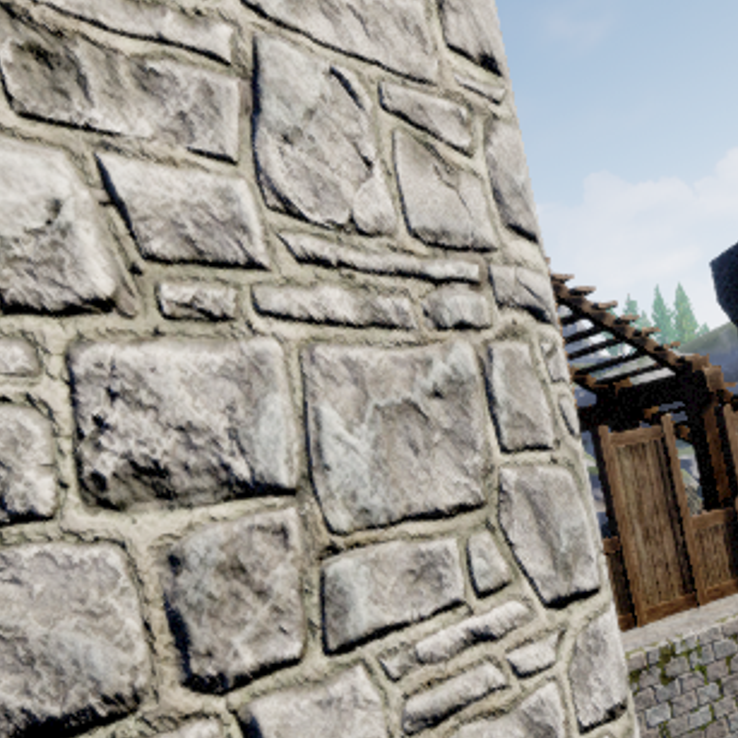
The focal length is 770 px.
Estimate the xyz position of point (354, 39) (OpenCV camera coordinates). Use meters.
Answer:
(-0.09, -1.44, 3.70)

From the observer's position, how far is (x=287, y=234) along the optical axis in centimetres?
309

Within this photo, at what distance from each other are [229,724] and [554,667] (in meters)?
1.91

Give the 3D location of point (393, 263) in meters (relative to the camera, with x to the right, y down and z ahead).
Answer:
(0.09, -0.44, 3.51)

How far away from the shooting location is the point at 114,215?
2.54 metres

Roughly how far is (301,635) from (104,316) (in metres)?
1.29

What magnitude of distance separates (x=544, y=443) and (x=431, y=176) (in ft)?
4.74

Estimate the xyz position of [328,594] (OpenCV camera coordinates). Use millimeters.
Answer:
(-157, 850, 2773)

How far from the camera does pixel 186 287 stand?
2.67 m

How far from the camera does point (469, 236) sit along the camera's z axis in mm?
3997

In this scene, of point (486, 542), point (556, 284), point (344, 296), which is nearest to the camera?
point (344, 296)

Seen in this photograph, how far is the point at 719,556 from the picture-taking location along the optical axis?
30.3ft

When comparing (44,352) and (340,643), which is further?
(340,643)

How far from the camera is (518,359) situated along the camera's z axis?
405 centimetres

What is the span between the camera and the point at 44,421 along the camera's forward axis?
7.15 feet

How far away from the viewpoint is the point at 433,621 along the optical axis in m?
3.14

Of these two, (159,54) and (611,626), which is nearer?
(159,54)

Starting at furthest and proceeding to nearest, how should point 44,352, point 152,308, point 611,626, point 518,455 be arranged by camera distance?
point 611,626, point 518,455, point 152,308, point 44,352

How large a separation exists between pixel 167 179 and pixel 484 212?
191 cm

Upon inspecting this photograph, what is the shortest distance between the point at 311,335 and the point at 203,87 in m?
0.98

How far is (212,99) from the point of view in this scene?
117 inches

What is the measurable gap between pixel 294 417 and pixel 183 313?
565 mm

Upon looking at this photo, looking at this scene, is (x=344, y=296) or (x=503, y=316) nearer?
(x=344, y=296)
